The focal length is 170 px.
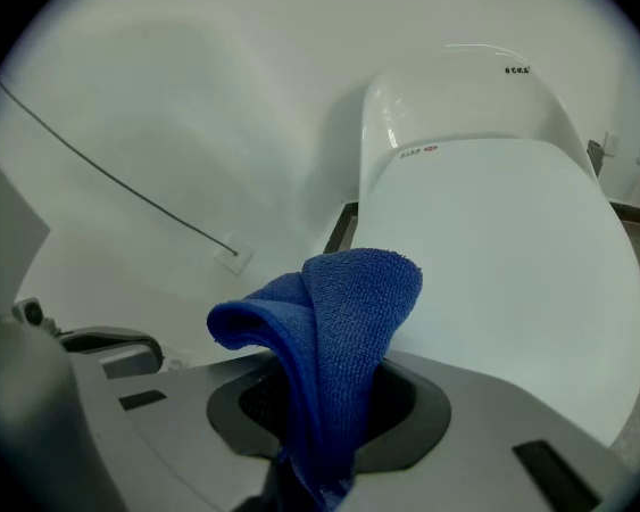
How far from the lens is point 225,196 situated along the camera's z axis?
18.53 inches

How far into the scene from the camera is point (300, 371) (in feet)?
0.21

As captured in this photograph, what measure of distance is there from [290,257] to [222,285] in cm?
27.4

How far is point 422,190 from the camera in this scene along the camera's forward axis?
0.20 meters

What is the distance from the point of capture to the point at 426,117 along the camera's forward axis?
23.9 centimetres

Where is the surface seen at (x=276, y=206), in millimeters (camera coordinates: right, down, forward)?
(-159, -181, 613)

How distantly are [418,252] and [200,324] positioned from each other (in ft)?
1.77

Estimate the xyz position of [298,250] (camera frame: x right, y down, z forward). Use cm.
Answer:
(-8.9, -2.1, 69.9)

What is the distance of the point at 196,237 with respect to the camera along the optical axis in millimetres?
410

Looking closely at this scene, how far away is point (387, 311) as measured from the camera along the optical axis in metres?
0.08

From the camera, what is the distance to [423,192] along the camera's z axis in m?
0.20

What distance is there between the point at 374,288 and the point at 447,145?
30.1 centimetres

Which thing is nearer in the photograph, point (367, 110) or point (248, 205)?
point (367, 110)

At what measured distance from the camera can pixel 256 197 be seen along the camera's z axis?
0.55 m

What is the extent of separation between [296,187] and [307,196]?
0.229 feet

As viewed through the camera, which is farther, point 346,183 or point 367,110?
point 346,183

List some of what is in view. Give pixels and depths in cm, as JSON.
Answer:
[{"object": "blue terry cloth", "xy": [334, 336], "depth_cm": 7.0}]

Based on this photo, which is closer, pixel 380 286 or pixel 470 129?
pixel 380 286
